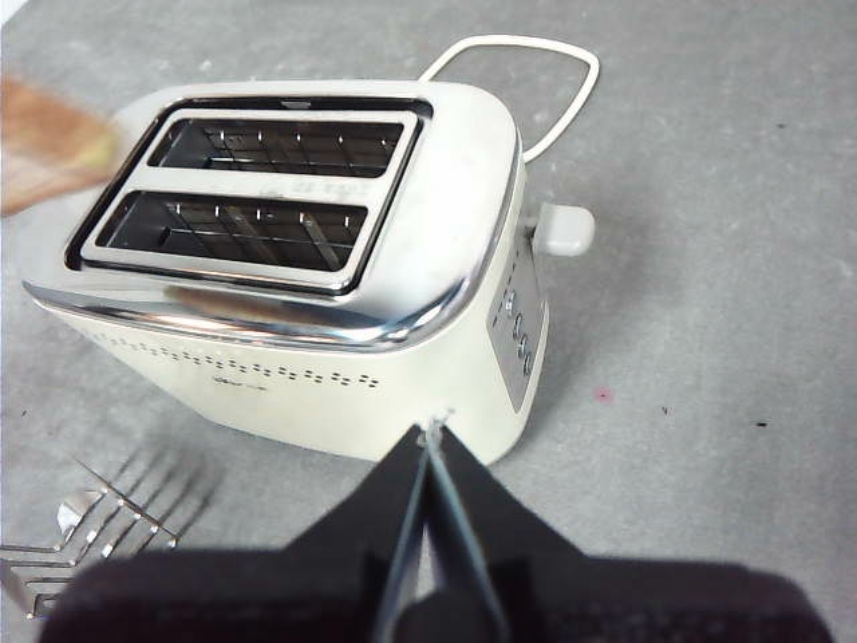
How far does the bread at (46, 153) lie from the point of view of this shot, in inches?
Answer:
Maybe 7.9 inches.
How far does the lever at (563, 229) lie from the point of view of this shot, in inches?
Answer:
Maybe 12.1 inches.
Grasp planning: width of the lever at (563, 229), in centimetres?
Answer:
2.9 centimetres, roughly.
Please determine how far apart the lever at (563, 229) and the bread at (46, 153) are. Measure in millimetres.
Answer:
Approximately 221 millimetres.
